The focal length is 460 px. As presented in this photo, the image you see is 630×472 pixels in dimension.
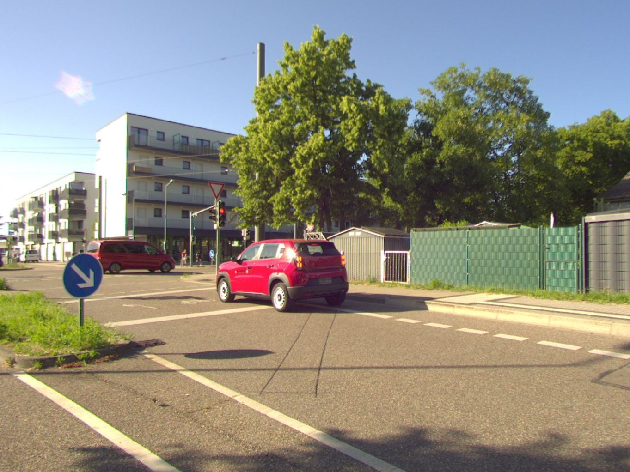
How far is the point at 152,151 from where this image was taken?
173 ft

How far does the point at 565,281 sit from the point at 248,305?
7.67 meters

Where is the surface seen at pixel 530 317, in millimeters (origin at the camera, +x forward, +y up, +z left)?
(8083, -1432, -3893)

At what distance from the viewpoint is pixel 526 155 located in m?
27.5

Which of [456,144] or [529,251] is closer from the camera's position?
[529,251]

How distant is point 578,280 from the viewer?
1069cm

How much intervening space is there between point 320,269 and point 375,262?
19.6ft

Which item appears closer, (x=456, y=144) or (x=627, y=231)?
(x=627, y=231)

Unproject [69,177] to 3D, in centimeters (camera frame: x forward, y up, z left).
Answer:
(7320, 880, 3756)

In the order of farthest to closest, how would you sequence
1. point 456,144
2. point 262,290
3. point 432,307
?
point 456,144 → point 262,290 → point 432,307

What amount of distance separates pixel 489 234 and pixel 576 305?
4.24 m

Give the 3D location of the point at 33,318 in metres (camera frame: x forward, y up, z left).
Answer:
(8.09, -1.37, 4.76)

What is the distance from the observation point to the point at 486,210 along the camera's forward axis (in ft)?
89.6

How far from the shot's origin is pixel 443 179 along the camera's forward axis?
83.9ft

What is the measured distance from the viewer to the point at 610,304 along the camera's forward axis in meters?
8.57

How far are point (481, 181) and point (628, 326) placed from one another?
19.4m

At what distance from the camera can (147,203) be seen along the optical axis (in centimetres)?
5157

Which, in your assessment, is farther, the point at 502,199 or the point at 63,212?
the point at 63,212

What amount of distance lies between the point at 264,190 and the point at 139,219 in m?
35.8

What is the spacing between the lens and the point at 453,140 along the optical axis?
83.0ft

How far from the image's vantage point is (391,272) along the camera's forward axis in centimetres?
1516

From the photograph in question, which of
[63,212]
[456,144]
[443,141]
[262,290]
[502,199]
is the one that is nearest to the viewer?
[262,290]

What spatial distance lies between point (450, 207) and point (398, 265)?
10.3 meters
